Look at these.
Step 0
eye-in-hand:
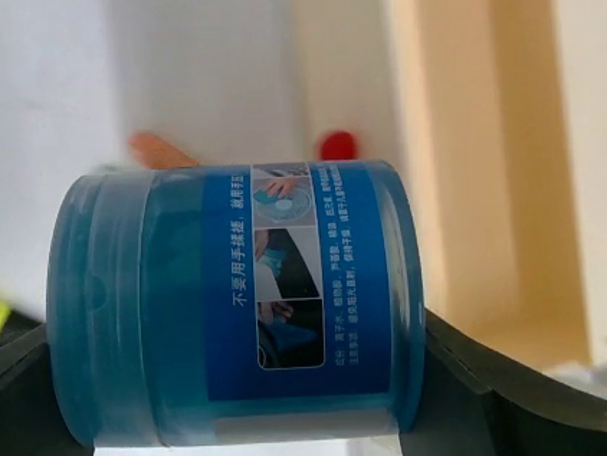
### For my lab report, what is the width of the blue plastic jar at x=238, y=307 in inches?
2.8

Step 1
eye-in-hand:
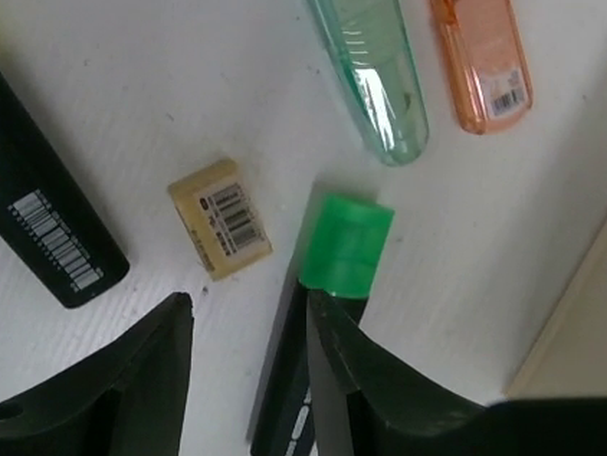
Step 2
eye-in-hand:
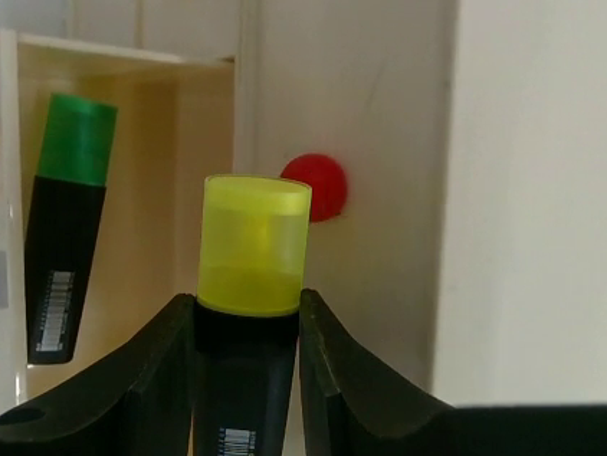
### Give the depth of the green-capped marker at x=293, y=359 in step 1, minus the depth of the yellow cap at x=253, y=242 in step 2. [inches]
2.7

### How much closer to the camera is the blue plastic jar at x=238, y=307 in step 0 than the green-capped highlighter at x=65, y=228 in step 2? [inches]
4.0

